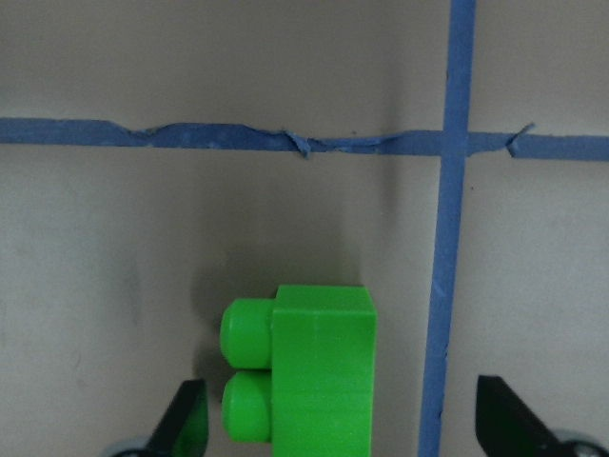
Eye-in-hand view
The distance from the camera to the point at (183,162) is 0.18 m.
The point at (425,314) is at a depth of 0.19 m.
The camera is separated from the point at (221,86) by 0.17 m.
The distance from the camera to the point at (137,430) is 0.20 m.
